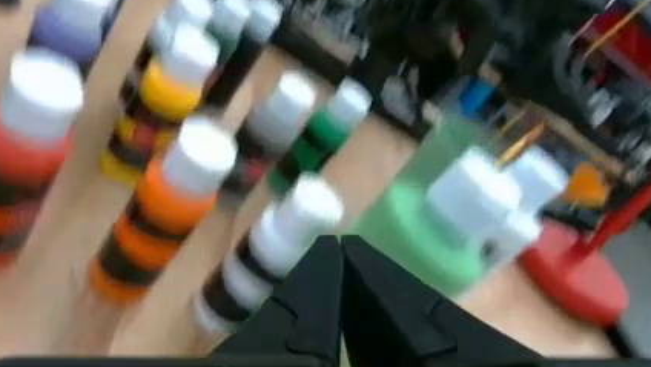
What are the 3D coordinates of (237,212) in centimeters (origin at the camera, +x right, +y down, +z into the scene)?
(-6.3, 2.0, 35.1)

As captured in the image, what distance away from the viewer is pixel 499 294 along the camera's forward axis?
0.52 metres

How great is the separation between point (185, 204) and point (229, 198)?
5.01 inches

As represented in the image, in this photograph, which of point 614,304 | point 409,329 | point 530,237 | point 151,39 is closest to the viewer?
point 409,329

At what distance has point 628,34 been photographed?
3.95 m

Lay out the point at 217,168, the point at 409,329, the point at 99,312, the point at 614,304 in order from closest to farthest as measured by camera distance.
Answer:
the point at 409,329
the point at 217,168
the point at 99,312
the point at 614,304

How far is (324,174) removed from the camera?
0.47 m

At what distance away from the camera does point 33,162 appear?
0.18 m

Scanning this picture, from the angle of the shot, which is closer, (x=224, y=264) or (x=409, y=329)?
(x=409, y=329)

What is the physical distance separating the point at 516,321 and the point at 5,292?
1.464ft

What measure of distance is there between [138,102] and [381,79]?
40.7 centimetres

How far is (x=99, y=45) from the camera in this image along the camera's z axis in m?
0.26

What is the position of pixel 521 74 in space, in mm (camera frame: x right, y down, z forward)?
(176, -99, 462)

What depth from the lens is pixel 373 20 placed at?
60.0 centimetres

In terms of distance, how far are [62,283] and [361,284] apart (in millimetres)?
201

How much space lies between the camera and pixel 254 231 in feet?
0.79

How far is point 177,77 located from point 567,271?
1.668ft

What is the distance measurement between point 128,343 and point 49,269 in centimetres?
5.2

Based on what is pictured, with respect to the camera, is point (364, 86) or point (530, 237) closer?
point (530, 237)

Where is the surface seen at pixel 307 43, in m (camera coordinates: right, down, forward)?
(-0.023, -0.174, 0.617)

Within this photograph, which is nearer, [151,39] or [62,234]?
[62,234]

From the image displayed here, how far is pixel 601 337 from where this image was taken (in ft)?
1.99

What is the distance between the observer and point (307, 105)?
307mm
